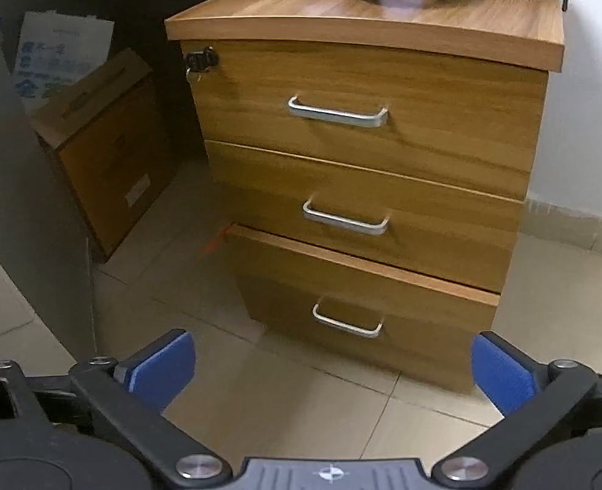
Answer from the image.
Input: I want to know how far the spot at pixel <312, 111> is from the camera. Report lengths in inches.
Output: 16.7
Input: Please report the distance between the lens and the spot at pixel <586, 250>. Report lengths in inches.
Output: 33.4
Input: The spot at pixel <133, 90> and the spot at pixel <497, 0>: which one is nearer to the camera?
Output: spot at pixel <497, 0>
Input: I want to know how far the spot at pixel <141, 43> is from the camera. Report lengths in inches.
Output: 40.6
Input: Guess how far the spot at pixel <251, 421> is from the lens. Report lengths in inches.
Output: 27.6
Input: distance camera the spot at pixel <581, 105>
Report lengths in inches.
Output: 26.9
